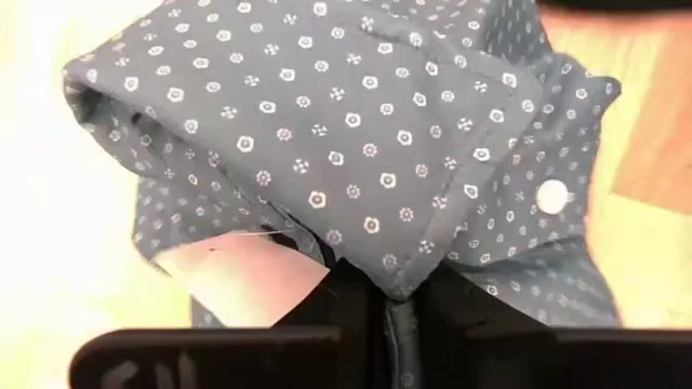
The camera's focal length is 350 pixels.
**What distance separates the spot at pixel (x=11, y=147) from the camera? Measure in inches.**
Close to 8.5 in.

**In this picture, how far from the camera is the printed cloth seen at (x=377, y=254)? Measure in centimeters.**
8.6 cm, roughly.

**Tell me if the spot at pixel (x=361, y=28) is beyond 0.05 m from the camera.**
yes

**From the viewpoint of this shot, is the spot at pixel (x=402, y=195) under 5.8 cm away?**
no

